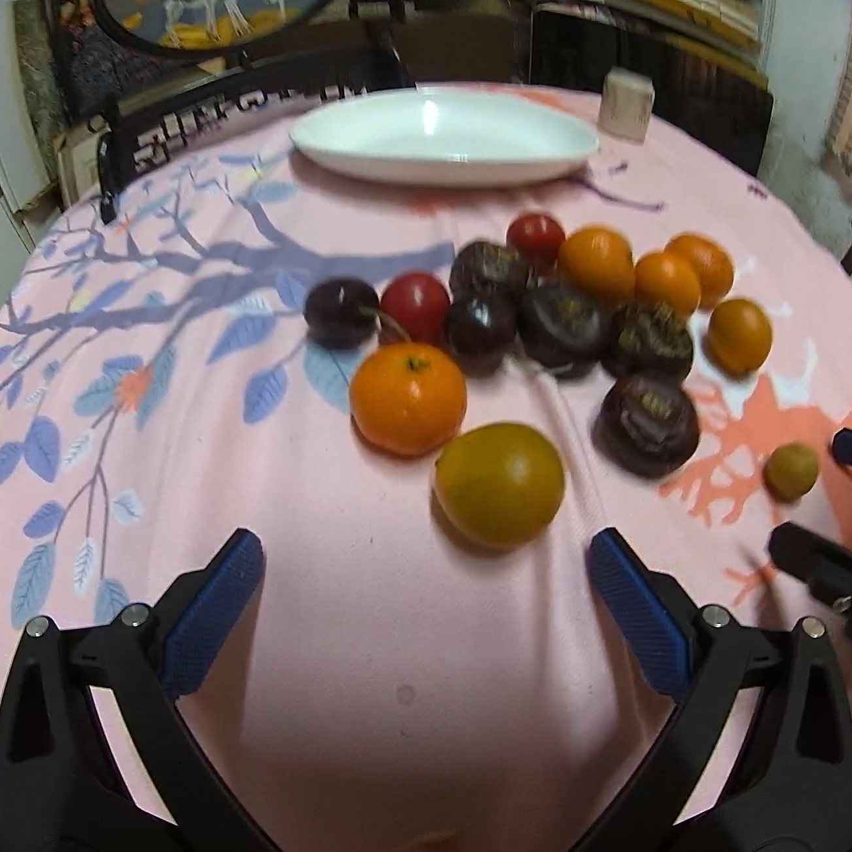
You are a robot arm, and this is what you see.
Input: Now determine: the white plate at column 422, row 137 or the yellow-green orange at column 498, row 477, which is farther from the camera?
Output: The farther one is the white plate.
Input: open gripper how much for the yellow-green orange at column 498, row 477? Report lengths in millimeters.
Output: It's about 34 mm across.
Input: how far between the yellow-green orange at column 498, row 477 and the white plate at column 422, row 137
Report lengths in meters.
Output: Looks like 0.335 m.
